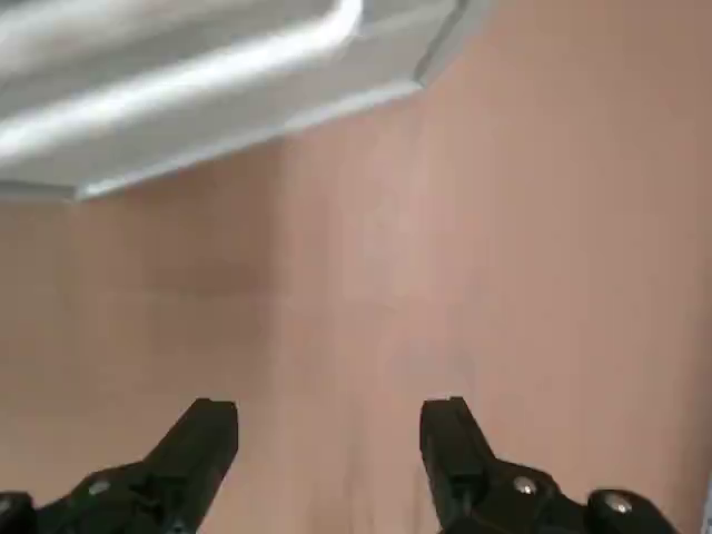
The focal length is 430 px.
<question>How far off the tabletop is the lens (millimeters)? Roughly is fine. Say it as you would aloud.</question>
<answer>four hundred fourteen millimetres</answer>
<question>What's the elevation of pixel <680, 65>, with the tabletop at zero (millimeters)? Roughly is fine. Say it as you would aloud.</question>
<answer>zero millimetres</answer>
